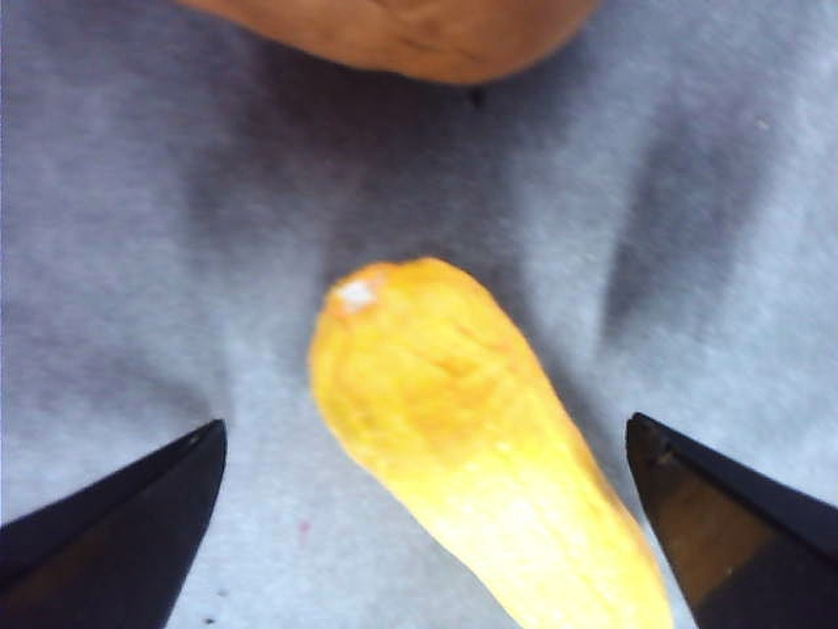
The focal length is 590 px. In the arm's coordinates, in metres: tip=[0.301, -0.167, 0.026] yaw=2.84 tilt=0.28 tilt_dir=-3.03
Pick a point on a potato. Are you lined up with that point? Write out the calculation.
Potato: at (406, 33)
Where the gripper would land: (428, 436)
Error right in the picture ≈ -0.010 m
Error up in the picture ≈ 0.076 m
Picture right, in the arm's axes = (cos(yaw), sin(yaw)) = (cos(2.84), sin(2.84)) = (-0.955, 0.297)
Picture up, in the arm's axes = (-sin(yaw), cos(yaw)) = (-0.297, -0.955)
Move = error right * picture right + error up * picture up = -0.010 * (-0.955, 0.297) + 0.076 * (-0.297, -0.955) = (-0.013, -0.076) m
Target = tip + move = (0.301, -0.167) + (-0.013, -0.076) = (0.288, -0.243) m
Distance to move = sqrt((-0.013)^2 + (-0.076)^2) = 0.077 m
Lined up (within 0.02 m)? 0.077 >= 0.02, so no
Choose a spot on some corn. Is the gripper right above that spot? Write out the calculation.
Corn: at (472, 444)
Where the gripper would land: (428, 436)
Error right in the picture ≈ 0.001 m
Error up in the picture ≈ 0.012 m
Picture right, in the arm's axes = (cos(yaw), sin(yaw)) = (cos(2.84), sin(2.84)) = (-0.955, 0.297)
Picture up, in the arm's axes = (-sin(yaw), cos(yaw)) = (-0.297, -0.955)
Move = error right * picture right + error up * picture up = 0.001 * (-0.955, 0.297) + 0.012 * (-0.297, -0.955) = (-0.005, -0.011) m
Target = tip + move = (0.301, -0.167) + (-0.005, -0.011) = (0.296, -0.178) m
Distance to move = sqrt((-0.005)^2 + (-0.011)^2) = 0.012 m
Lined up (within 0.02 m)? 0.012 < 0.02, so yes
